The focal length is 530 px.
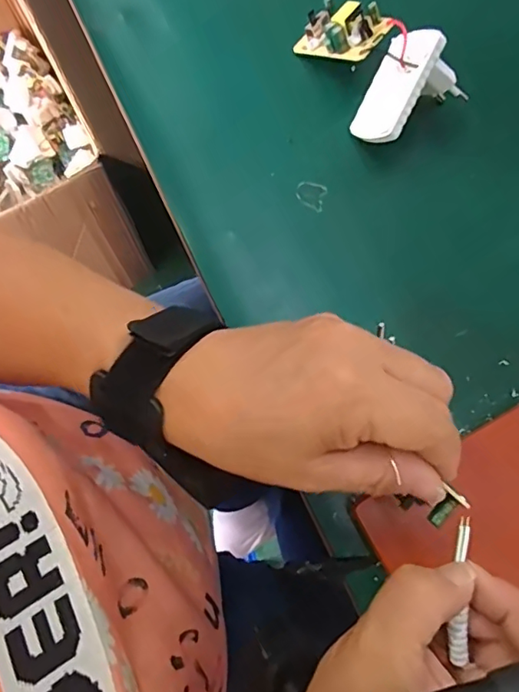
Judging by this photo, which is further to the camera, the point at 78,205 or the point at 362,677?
the point at 78,205

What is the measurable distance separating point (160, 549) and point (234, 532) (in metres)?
0.47

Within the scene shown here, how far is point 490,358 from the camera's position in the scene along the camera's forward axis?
11.38 inches

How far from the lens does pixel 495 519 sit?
0.836 feet

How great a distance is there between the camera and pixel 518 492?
0.26 metres

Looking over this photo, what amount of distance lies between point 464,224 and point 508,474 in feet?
0.48

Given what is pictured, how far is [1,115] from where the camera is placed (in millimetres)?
919

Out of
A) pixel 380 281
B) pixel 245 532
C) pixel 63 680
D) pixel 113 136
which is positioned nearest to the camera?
pixel 63 680

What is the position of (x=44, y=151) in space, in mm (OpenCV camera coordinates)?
(-375, -341, 920)

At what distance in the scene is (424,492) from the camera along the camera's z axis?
7.52 inches

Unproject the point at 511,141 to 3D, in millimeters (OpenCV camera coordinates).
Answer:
(153, -124, 319)

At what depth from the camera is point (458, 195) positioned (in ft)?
1.03

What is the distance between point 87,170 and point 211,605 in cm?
55.9

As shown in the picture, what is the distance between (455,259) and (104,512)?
0.770 feet

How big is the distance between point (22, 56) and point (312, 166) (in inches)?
33.59

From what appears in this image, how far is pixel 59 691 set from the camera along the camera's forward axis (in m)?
0.17

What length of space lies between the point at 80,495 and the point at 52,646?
0.06 m

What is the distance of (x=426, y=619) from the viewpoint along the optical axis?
0.18m

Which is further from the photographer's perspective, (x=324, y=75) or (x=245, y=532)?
(x=245, y=532)

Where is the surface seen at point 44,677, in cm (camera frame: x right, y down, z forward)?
(-6.9, 10.7, 16.9)

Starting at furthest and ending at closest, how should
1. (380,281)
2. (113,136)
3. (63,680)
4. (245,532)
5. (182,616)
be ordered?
(245,532)
(113,136)
(380,281)
(182,616)
(63,680)

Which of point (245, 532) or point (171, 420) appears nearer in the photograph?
point (171, 420)

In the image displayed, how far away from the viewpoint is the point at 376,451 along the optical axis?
190 millimetres
